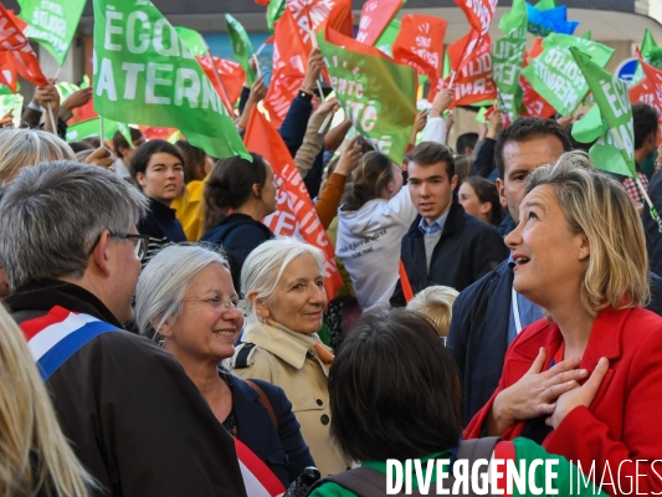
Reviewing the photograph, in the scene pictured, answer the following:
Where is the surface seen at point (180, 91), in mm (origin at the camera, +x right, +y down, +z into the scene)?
(-650, -680, 4835)

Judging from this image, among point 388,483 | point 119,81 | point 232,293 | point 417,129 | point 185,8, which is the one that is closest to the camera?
point 388,483

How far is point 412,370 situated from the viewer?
2.44 metres

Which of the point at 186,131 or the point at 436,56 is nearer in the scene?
the point at 186,131

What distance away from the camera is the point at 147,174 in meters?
6.36

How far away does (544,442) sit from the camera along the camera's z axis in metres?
2.69

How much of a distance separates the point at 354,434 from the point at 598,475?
0.57 metres

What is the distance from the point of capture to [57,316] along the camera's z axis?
96.4 inches

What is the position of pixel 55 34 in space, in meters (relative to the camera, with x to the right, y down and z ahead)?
(-1.91, -1.49, 7.75)

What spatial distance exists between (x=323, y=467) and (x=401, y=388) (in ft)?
5.57

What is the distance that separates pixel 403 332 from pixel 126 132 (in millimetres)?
6015

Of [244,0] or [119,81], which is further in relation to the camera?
[244,0]

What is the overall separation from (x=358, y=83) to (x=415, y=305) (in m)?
2.33

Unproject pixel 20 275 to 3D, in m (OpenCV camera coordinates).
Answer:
(-0.72, 0.06, 2.60)

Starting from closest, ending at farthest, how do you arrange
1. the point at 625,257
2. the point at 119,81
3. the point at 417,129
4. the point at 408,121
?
the point at 625,257 → the point at 119,81 → the point at 408,121 → the point at 417,129

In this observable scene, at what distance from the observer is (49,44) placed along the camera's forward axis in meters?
7.80

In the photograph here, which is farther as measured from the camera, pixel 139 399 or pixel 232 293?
pixel 232 293

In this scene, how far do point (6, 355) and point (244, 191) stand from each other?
14.0ft

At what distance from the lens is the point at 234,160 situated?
592 cm

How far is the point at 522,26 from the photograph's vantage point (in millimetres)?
8774

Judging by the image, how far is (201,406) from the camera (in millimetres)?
2470

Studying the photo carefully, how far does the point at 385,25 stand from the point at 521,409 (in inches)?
227

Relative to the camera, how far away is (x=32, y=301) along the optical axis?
2482 mm
